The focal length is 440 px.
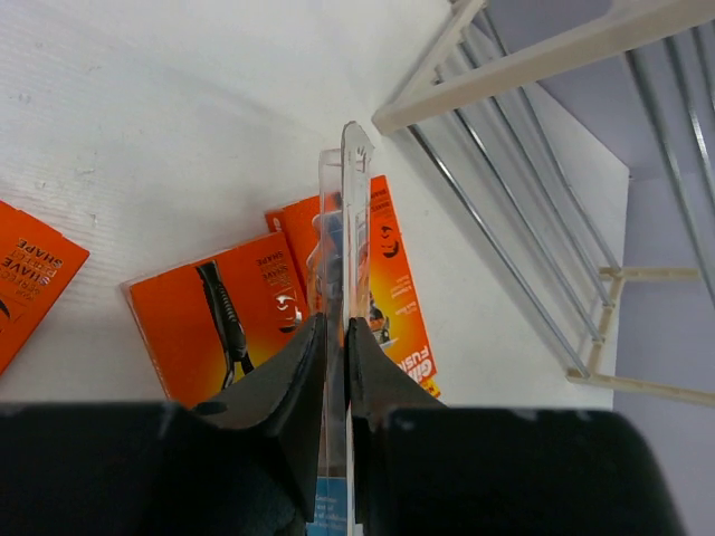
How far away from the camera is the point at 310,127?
327mm

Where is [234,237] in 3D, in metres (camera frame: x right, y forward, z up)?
(-0.080, 0.289, 0.023)

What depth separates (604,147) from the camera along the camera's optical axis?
0.67m

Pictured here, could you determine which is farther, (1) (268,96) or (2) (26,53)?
(1) (268,96)

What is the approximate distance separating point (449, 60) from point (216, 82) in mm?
246

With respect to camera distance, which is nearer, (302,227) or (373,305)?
(302,227)

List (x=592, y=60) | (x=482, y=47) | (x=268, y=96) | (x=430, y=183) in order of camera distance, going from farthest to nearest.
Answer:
(x=482, y=47) > (x=430, y=183) > (x=268, y=96) > (x=592, y=60)

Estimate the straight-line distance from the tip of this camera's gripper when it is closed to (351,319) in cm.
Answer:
1.3

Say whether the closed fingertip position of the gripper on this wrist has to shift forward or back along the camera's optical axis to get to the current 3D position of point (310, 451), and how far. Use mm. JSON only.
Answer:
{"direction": "back", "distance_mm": 73}

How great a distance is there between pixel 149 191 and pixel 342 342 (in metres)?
0.19

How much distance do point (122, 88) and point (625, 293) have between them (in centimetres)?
81.3

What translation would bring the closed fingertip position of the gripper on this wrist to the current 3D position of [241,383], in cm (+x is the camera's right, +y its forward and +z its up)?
(-1.8, -6.1, -0.5)

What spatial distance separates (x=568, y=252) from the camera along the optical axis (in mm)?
585

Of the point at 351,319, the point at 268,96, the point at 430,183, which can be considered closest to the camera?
the point at 351,319

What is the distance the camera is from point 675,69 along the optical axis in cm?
28.1

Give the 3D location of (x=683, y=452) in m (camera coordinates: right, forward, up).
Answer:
(0.504, 0.667, -0.276)

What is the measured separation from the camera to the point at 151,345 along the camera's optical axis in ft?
0.77

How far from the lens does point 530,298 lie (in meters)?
0.48

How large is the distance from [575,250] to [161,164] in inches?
19.86

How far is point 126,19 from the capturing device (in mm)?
247

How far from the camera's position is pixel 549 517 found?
0.090 ft

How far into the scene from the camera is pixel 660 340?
71.2 centimetres

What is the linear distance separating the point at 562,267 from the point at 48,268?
558 millimetres

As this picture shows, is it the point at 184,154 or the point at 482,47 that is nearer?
the point at 184,154

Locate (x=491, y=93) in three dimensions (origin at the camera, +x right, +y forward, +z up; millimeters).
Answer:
(90, 290, 119)

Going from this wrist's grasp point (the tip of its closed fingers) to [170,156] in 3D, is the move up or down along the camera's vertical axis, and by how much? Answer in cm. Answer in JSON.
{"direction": "up", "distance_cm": 8.7}

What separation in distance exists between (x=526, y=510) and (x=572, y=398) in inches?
25.95
